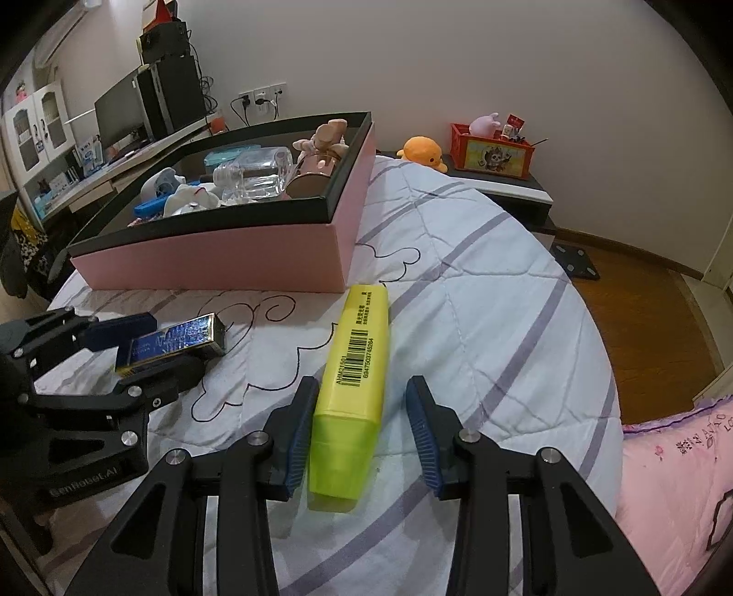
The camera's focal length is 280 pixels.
Query: Which is nearer to us in this shot, the surface at column 447, row 546 or the surface at column 477, row 421?
Result: the surface at column 447, row 546
Query: Which is nearer to us in this shot, the surface at column 592, row 221 or the surface at column 390, row 168?
Result: the surface at column 390, row 168
Query: Which is nearer to us in this shot, the surface at column 400, row 190 or the surface at column 212, row 383?
Result: the surface at column 212, row 383
Query: The surface at column 221, row 144 and the surface at column 477, row 421: distance?
Result: 402 millimeters
